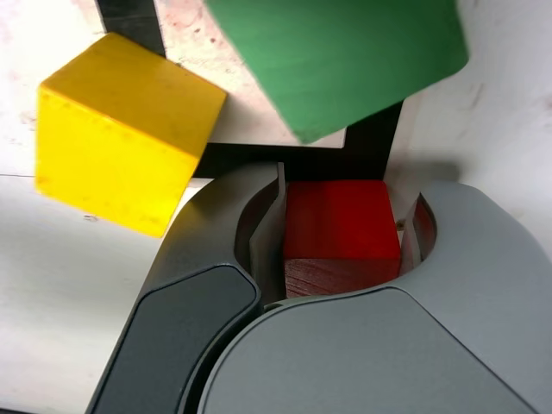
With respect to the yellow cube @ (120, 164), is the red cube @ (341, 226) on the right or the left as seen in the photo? right
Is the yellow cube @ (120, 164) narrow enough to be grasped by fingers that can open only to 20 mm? no
